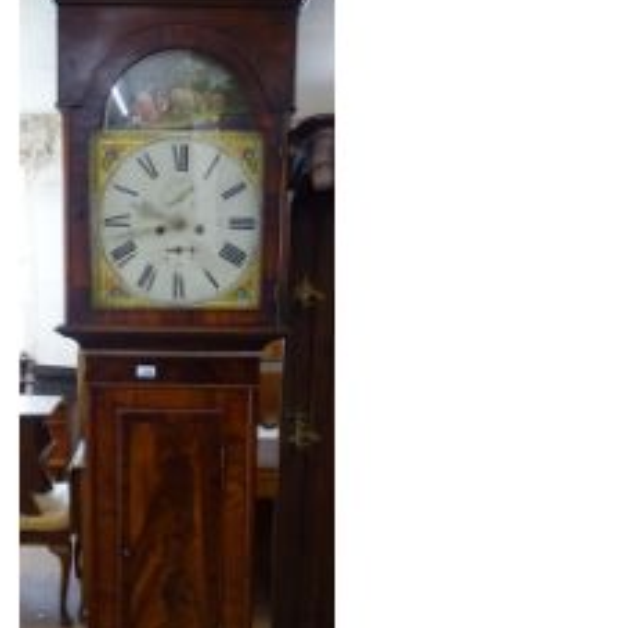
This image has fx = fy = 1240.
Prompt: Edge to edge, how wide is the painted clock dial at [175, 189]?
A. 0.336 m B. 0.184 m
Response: A

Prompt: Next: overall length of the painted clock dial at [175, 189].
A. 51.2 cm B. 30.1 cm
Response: A

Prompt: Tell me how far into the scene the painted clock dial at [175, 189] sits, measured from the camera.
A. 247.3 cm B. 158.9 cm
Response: A

